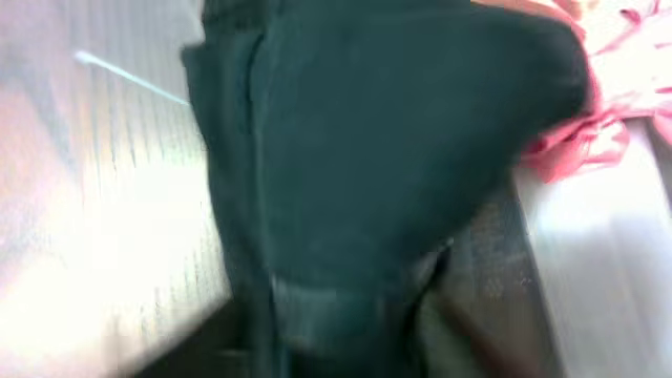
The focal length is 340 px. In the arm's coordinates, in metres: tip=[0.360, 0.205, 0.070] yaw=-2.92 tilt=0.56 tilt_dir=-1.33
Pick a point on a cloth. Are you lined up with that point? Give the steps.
Cloth: at (620, 105)
Where the gripper would land: (332, 312)
Offset right in the picture ~ 0.114 m
Offset up in the picture ~ 0.073 m
Picture right, in the arm's axes = (cos(yaw), sin(yaw)) = (cos(-2.92), sin(-2.92)) = (-0.976, -0.220)
Picture up, in the arm's axes = (-sin(yaw), cos(yaw)) = (0.220, -0.976)
Move = offset right * picture right + offset up * picture up = 0.114 * (-0.976, -0.220) + 0.073 * (0.220, -0.976) = (-0.095, -0.096) m
Goal = tip + move = (0.360, 0.205) + (-0.095, -0.096) = (0.265, 0.109) m
Distance to move = sqrt((-0.095)**2 + (-0.096)**2) = 0.135 m
Lined up (within 0.02 m)? 0.135 >= 0.02, so no
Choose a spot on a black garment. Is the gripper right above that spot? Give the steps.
Black garment: at (339, 197)
Where the gripper would land: (332, 312)
Offset right in the picture ~ 0.002 m
Offset up in the picture ~ 0.031 m
Picture right, in the arm's axes = (cos(yaw), sin(yaw)) = (cos(-2.92), sin(-2.92)) = (-0.976, -0.220)
Picture up, in the arm's axes = (-sin(yaw), cos(yaw)) = (0.220, -0.976)
Move = offset right * picture right + offset up * picture up = 0.002 * (-0.976, -0.220) + 0.031 * (0.220, -0.976) = (0.005, -0.031) m
Goal = tip + move = (0.360, 0.205) + (0.005, -0.031) = (0.365, 0.174) m
Distance to move = sqrt(0.005**2 + (-0.031)**2) = 0.031 m
Lined up (within 0.02 m)? 0.031 >= 0.02, so no
